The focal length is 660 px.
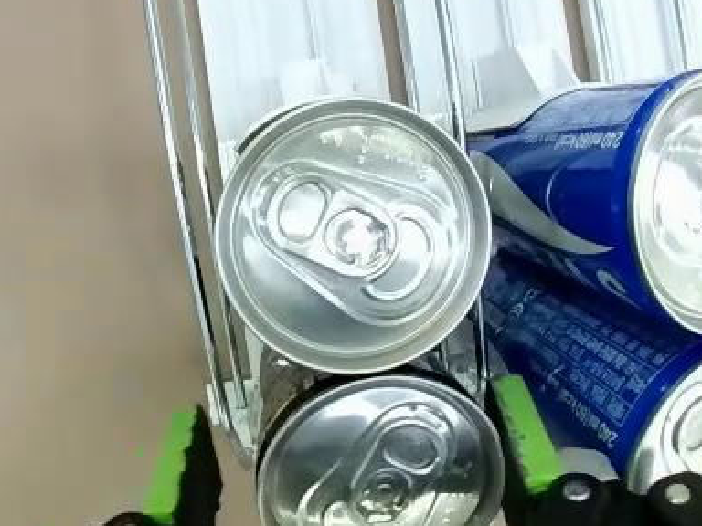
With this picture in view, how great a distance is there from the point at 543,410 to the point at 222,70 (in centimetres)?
15.5

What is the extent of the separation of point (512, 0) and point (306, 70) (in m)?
0.08

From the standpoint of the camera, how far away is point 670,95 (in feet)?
0.36

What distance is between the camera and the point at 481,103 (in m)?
0.24

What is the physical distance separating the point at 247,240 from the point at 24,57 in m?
0.16

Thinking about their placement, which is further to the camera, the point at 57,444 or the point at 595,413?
the point at 57,444

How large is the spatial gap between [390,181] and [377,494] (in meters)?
0.06

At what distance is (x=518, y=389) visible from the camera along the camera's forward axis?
146mm

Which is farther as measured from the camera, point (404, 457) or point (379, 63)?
point (379, 63)

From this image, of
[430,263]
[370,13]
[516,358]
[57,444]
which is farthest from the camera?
[57,444]

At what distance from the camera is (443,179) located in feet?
0.40

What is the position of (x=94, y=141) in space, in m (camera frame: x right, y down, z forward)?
(-0.095, -0.045, 0.230)

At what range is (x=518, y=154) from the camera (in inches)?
6.70

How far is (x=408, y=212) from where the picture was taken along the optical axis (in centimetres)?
12.1

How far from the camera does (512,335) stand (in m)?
0.19

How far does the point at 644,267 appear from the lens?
4.49 inches

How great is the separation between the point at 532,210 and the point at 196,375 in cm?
14.9

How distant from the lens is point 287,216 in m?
0.12

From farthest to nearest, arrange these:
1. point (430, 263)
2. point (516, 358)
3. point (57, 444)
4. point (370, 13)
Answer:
1. point (57, 444)
2. point (370, 13)
3. point (516, 358)
4. point (430, 263)

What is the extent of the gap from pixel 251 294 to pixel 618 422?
0.08 meters

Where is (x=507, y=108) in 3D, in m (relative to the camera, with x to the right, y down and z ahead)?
(0.054, -0.052, 0.217)

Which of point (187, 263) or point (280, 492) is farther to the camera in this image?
point (187, 263)

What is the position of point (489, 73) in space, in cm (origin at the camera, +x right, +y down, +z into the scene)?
(5.2, -6.9, 23.6)
